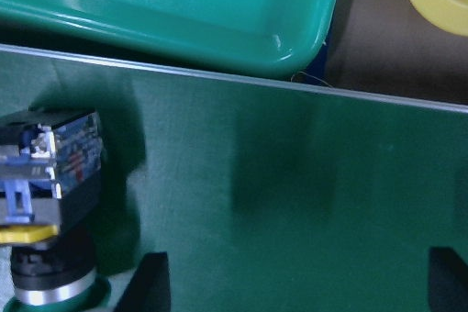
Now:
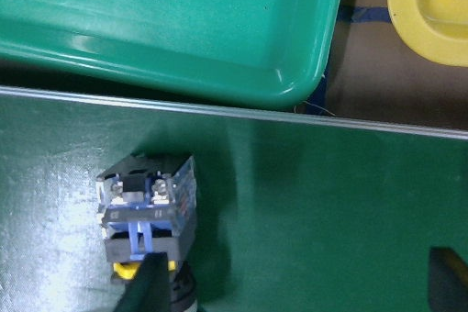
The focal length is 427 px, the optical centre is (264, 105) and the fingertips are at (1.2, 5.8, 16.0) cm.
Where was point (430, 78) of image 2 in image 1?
[441, 50]
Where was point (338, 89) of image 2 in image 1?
[339, 59]
